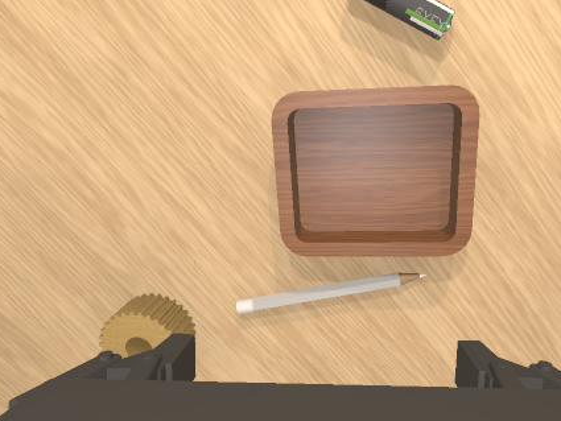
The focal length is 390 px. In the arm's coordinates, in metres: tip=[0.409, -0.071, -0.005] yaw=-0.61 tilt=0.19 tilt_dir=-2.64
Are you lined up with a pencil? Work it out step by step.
Pencil: pixel (325, 292)
Going straight down, the gripper lands at: (338, 275)
Offset right in the image ~ -0.007 m
Offset up in the image ~ -0.007 m
Image right, in the arm's axes = (cos(yaw), sin(yaw)) = (cos(-0.61), sin(-0.61)) = (0.820, -0.573)
Image up, in the arm's axes = (-sin(yaw), cos(yaw)) = (0.573, 0.820)
Move = offset right * image right + offset up * image up = -0.007 * (0.820, -0.573) + (-0.007) * (0.573, 0.820) = (-0.010, -0.002) m
Goal = tip + move = (0.409, -0.071) + (-0.010, -0.002) = (0.399, -0.073) m
Length of the move = sqrt((-0.010)**2 + (-0.002)**2) = 0.010 m
Lined up (within 0.02 m)? 0.010 < 0.02, so yes
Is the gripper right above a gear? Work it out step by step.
Gear: pixel (145, 323)
Going straight down, the gripper lands at: (338, 275)
Offset right in the image ~ -0.110 m
Offset up in the image ~ -0.027 m
Image right, in the arm's axes = (cos(yaw), sin(yaw)) = (cos(-0.61), sin(-0.61)) = (0.820, -0.573)
Image up, in the arm's axes = (-sin(yaw), cos(yaw)) = (0.573, 0.820)
Move = offset right * image right + offset up * image up = -0.110 * (0.820, -0.573) + (-0.027) * (0.573, 0.820) = (-0.106, 0.041) m
Goal = tip + move = (0.409, -0.071) + (-0.106, 0.041) = (0.303, -0.030) m
Length of the move = sqrt((-0.106)**2 + 0.041**2) = 0.114 m
Lined up (within 0.02 m)? 0.114 >= 0.02, so no
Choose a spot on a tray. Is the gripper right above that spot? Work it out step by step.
Tray: pixel (376, 170)
Going straight down, the gripper lands at: (338, 275)
Offset right in the image ~ 0.019 m
Offset up in the image ~ 0.065 m
Image right, in the arm's axes = (cos(yaw), sin(yaw)) = (cos(-0.61), sin(-0.61)) = (0.820, -0.573)
Image up, in the arm's axes = (-sin(yaw), cos(yaw)) = (0.573, 0.820)
Move = offset right * image right + offset up * image up = 0.019 * (0.820, -0.573) + 0.065 * (0.573, 0.820) = (0.053, 0.042) m
Goal = tip + move = (0.409, -0.071) + (0.053, 0.042) = (0.462, -0.029) m
Length of the move = sqrt(0.053**2 + 0.042**2) = 0.068 m
Lined up (within 0.02 m)? 0.068 >= 0.02, so no
